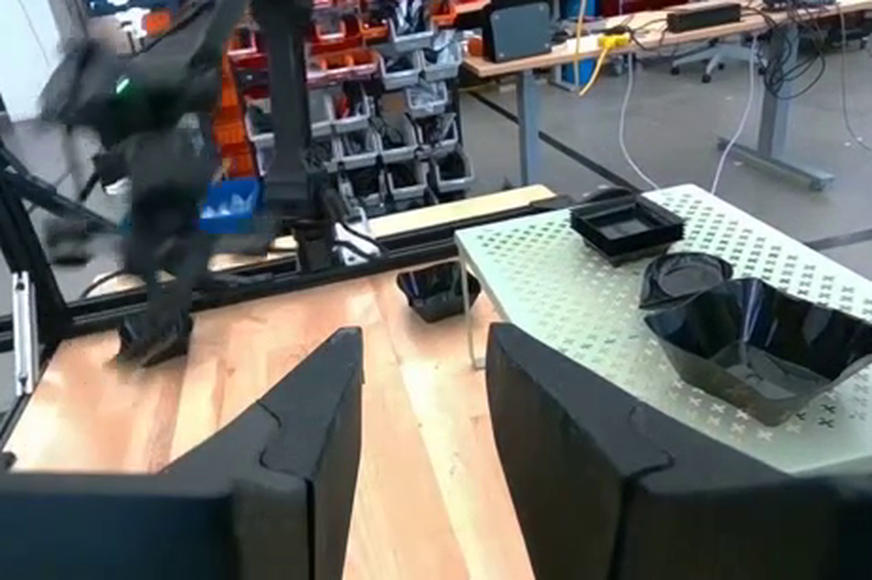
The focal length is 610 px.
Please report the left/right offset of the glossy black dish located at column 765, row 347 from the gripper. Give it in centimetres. right 22.6 cm
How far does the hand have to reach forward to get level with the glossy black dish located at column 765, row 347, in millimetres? around 212 mm
